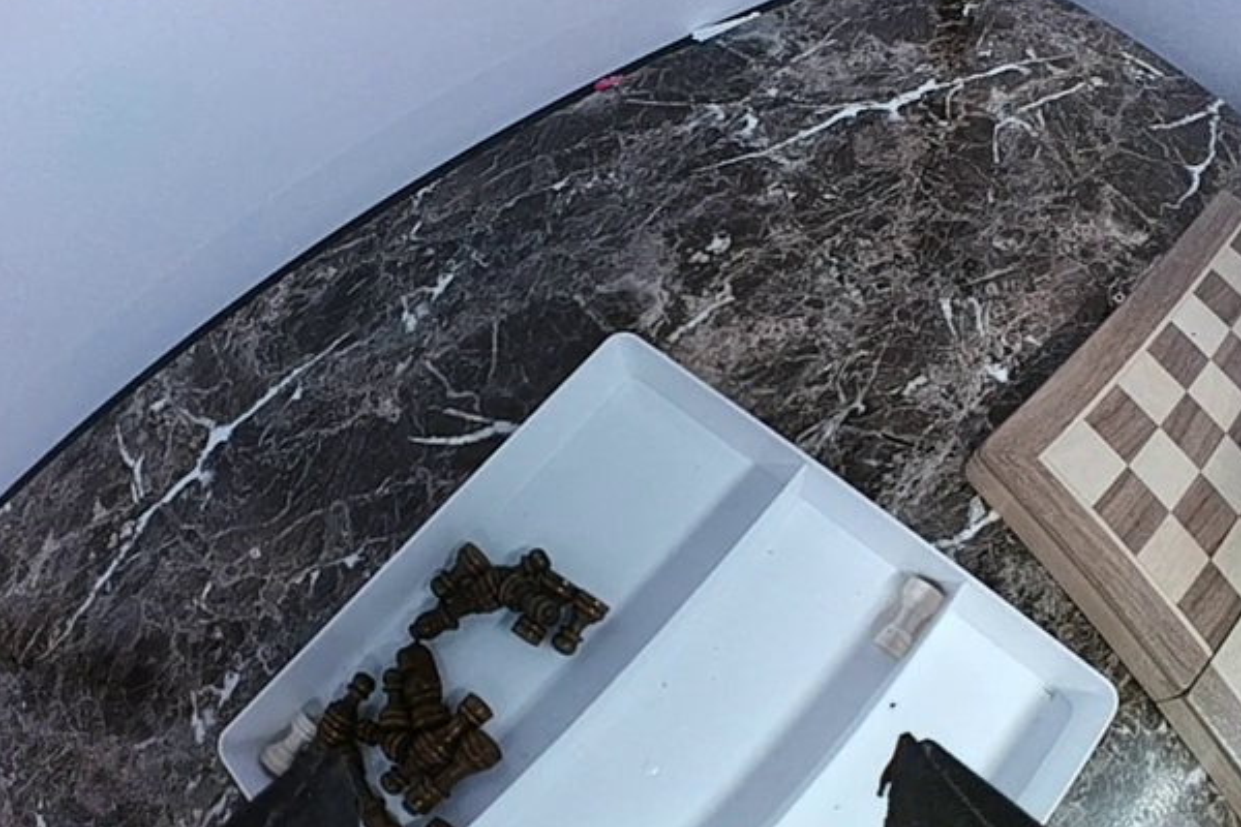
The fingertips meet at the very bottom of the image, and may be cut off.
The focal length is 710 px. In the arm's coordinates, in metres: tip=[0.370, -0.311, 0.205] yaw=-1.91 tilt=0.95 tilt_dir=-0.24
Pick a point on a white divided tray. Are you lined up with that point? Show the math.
White divided tray: pixel (693, 761)
Spot straight below the gripper: (685, 789)
Error right in the picture ≈ 0.003 m
Error up in the picture ≈ 0.012 m
Picture right, in the arm's axes = (cos(yaw), sin(yaw)) = (cos(-1.91), sin(-1.91)) = (-0.333, -0.943)
Picture up, in the arm's axes = (-sin(yaw), cos(yaw)) = (0.943, -0.333)
Move = error right * picture right + error up * picture up = 0.003 * (-0.333, -0.943) + 0.012 * (0.943, -0.333) = (0.010, -0.007) m
Goal = tip + move = (0.370, -0.311) + (0.010, -0.007) = (0.380, -0.318) m
Length of the move = sqrt(0.010^2 + (-0.007)^2) = 0.012 m
Lined up (within 0.02 m)? 0.012 < 0.02, so yes
